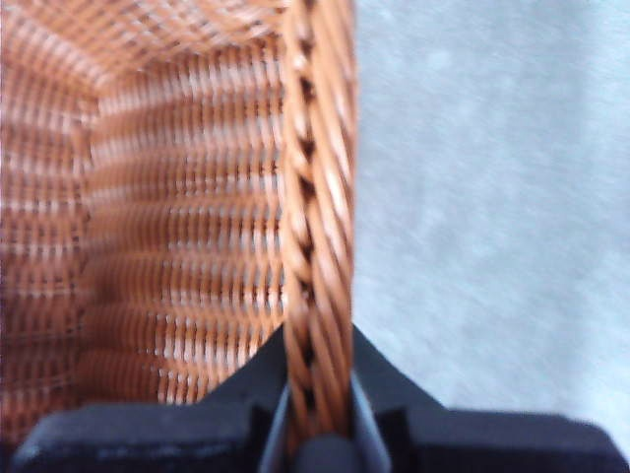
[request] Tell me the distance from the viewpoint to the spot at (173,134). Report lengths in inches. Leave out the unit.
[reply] 8.4
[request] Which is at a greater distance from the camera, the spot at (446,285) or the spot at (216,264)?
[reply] spot at (446,285)
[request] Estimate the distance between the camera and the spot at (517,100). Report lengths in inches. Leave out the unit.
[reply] 9.0
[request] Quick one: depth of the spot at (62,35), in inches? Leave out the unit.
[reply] 8.3
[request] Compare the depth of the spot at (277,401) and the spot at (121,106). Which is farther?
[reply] spot at (121,106)
